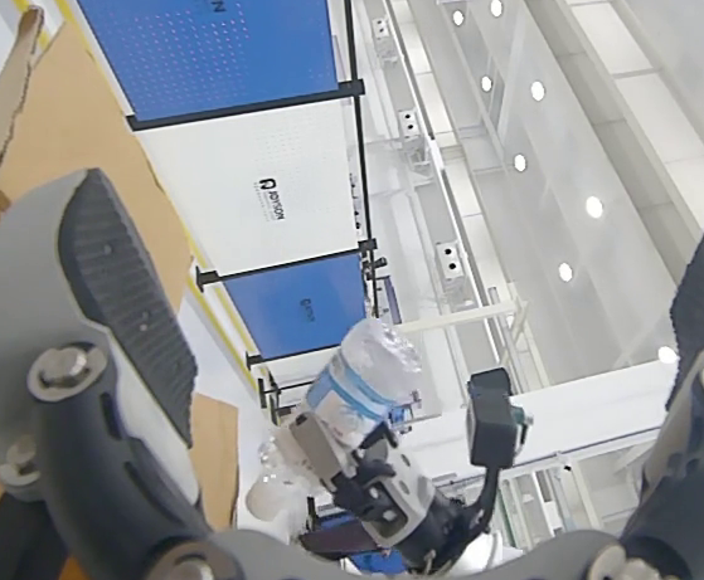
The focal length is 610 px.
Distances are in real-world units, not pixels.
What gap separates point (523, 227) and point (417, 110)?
203.0 centimetres

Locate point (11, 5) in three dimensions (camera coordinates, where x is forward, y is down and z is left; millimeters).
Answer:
(1923, -925, 1123)

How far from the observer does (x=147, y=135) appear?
276.5 centimetres

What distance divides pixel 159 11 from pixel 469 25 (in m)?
6.600

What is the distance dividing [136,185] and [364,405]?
0.252 meters

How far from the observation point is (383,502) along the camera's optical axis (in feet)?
1.548

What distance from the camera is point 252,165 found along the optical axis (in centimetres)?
301.0

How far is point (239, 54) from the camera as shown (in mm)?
2410

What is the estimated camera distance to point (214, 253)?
3.625 metres

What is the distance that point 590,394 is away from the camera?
506.4 centimetres

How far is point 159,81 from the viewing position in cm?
248.7

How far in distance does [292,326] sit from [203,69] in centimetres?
230.1

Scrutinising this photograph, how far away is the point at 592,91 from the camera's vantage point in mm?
6399

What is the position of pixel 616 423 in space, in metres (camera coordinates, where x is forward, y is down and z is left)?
(4.992, 1.110, -2.184)

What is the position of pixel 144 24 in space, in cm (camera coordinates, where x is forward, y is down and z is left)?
(225.1, -101.7, 80.7)

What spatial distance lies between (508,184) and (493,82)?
140.9cm

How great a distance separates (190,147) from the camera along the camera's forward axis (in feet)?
9.374
